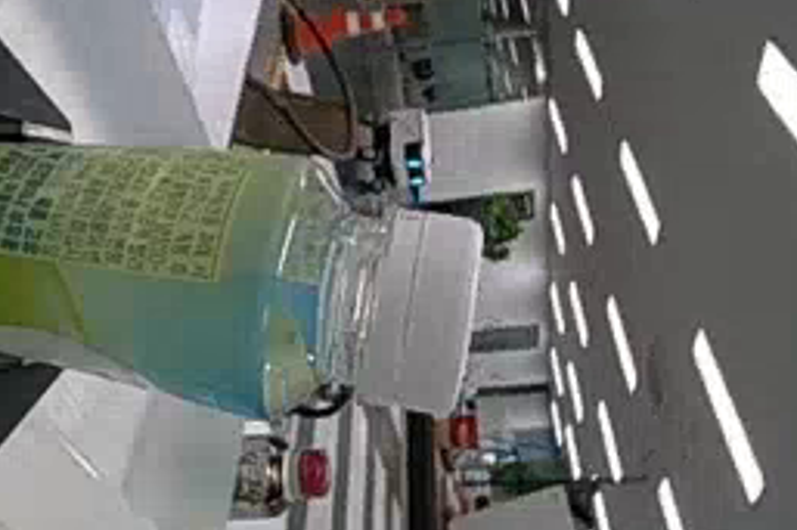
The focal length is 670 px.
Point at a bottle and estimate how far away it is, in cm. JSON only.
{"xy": [172, 268], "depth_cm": 10.9}
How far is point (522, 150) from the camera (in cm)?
895.1
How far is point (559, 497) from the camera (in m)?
1.240
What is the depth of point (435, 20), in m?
8.883
